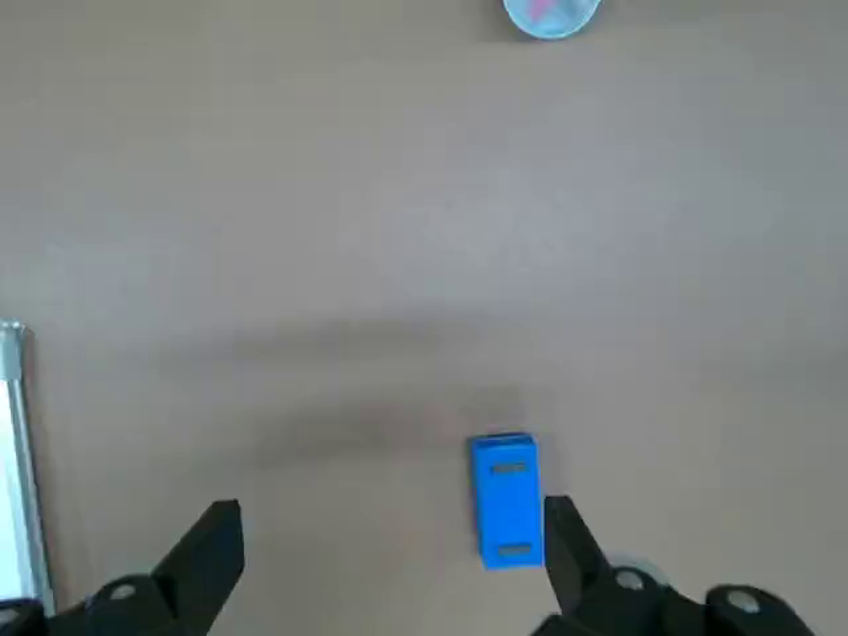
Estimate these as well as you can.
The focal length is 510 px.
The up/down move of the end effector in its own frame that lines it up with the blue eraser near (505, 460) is 9.5 centimeters down.
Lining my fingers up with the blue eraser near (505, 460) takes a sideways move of 7.5 centimeters right.
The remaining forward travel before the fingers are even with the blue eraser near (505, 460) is 26.7 centimeters.
